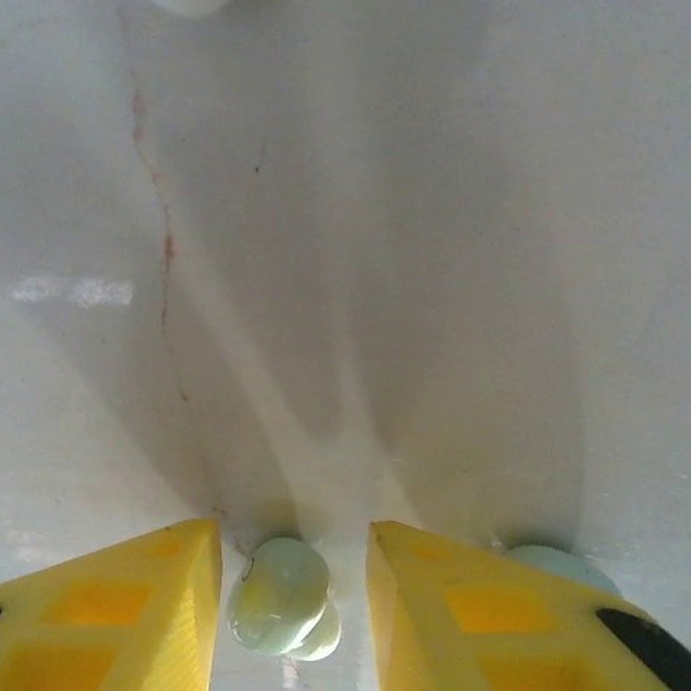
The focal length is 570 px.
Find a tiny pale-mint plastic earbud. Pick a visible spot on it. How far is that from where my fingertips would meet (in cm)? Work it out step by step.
Where the fingertips would meet: at (294, 547), depth ~ 9.4 cm
Tiny pale-mint plastic earbud: at (279, 593), depth ~ 8.6 cm
Ahead = object depth - fingertip depth = 8.6 - 9.4 = -0.8 cm
Right of the fingertips ~ -0.2 cm
Down from the fingertips ~ 0.4 cm
Distance = sqrt(ahead**2 + right**2 + down**2) = sqrt((-0.8)**2 + (-0.2)**2 + 0.4**2) = 0.9 cm
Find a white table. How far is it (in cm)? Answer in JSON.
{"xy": [477, 288], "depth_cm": 6.9}
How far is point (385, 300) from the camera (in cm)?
7.1
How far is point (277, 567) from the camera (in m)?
0.088
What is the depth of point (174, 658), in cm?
6.2
